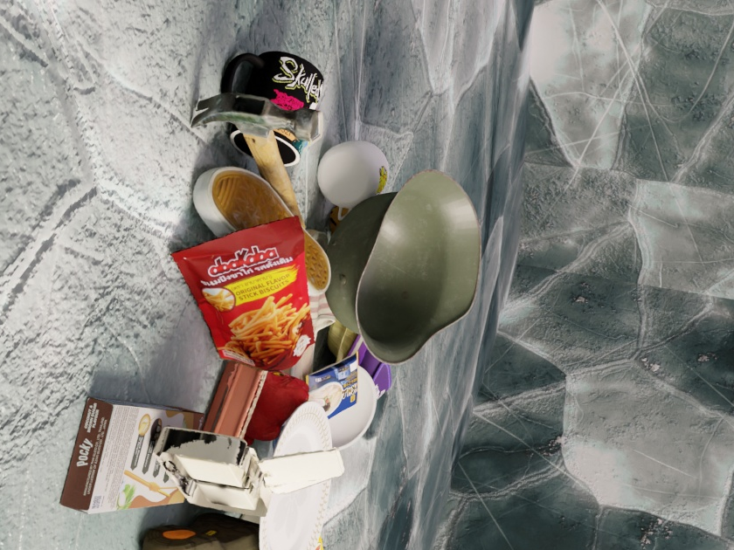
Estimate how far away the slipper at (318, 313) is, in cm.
118.2
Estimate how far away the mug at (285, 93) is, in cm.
88.9
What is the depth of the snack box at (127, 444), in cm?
81.4
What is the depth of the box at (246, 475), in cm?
83.2
